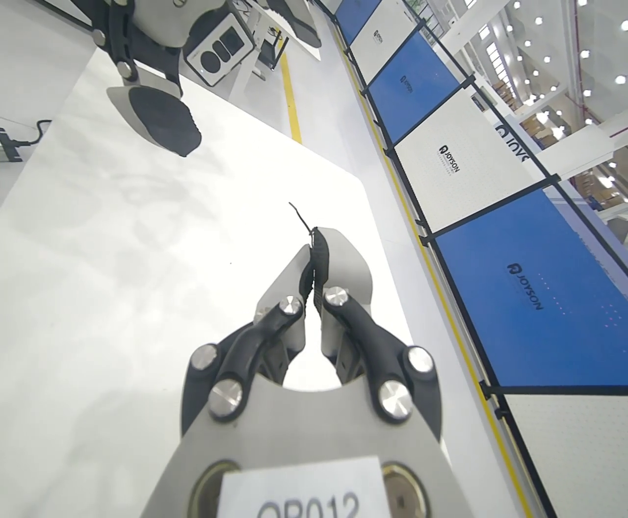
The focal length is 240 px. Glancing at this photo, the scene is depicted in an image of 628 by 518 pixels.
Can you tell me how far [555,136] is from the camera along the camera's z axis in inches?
145.99

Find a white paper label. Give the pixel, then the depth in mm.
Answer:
(303, 490), 44 mm

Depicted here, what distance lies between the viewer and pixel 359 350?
71 mm

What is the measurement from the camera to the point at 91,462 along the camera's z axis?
15.4cm

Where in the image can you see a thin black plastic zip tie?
(300, 218)

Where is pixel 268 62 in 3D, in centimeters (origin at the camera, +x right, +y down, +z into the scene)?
(-43.5, -167.6, 197.1)

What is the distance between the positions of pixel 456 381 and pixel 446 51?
11.473ft

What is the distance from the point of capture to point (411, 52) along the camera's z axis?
9.747 feet

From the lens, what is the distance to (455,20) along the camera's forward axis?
12.057 ft

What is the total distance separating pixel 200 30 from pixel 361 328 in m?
0.277

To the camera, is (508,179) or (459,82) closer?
(508,179)

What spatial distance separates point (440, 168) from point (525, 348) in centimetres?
184.1

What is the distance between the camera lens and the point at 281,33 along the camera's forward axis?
202.6 centimetres

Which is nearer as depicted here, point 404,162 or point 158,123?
point 158,123

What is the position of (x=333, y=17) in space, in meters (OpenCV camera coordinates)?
(0.317, -4.492, 4.276)

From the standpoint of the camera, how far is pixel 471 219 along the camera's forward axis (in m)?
2.165

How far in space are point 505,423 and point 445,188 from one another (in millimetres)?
2148

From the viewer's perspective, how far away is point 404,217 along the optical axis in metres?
2.412

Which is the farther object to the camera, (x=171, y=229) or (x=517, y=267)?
(x=517, y=267)
